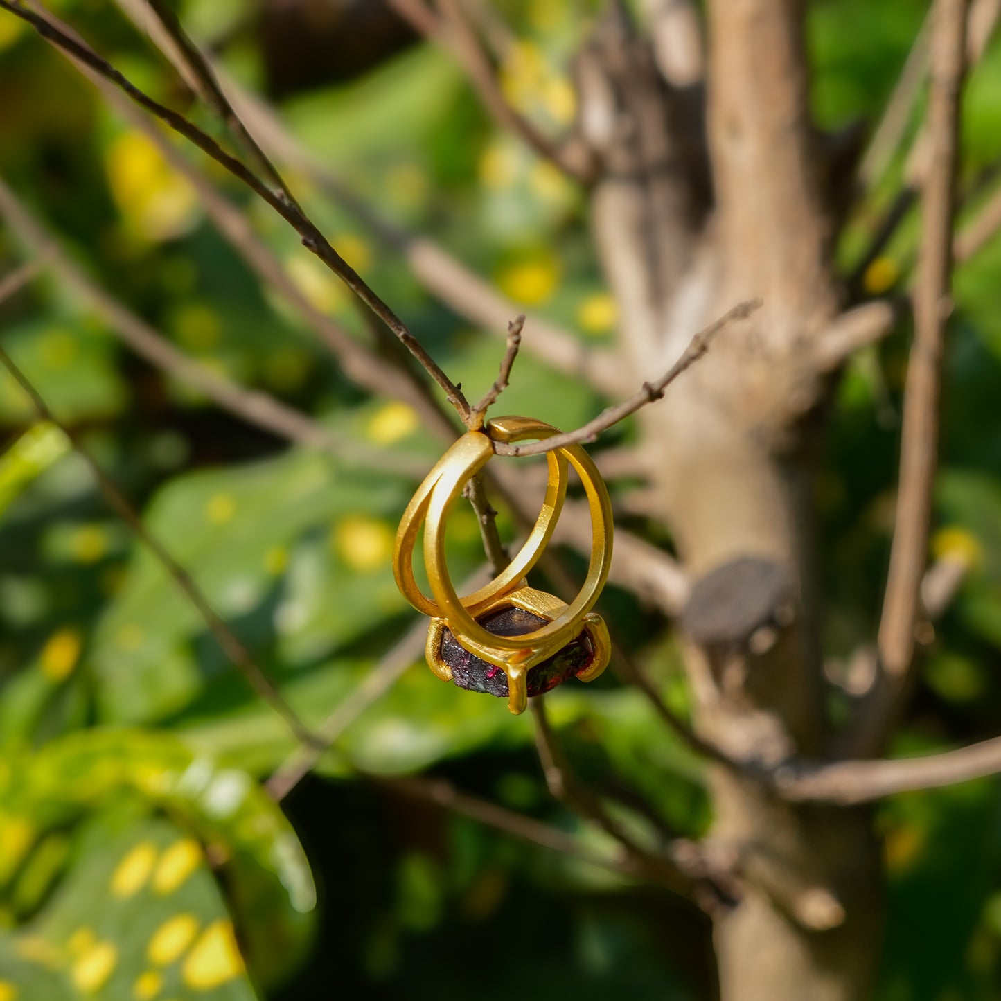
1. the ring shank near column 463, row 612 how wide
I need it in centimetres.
2.2 cm
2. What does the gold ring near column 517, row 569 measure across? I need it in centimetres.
2.0 cm
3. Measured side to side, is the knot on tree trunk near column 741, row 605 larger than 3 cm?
No
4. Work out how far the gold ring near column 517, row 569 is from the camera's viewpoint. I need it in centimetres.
16.7 cm
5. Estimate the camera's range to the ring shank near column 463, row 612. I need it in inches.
6.2 in
